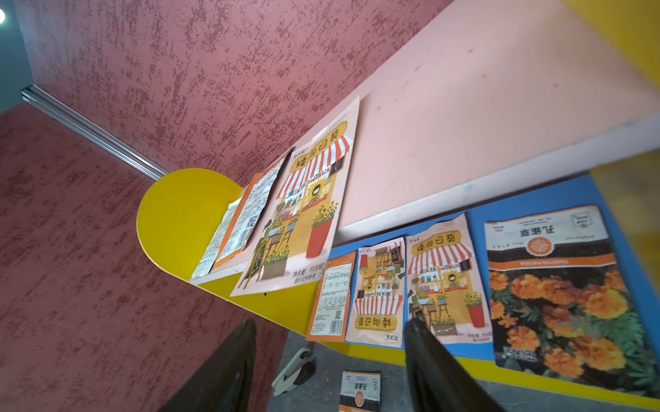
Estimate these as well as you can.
Q: how much distance between gripper fingers and the blue board at x=576, y=192
[centimeters]
A: 36.3 cm
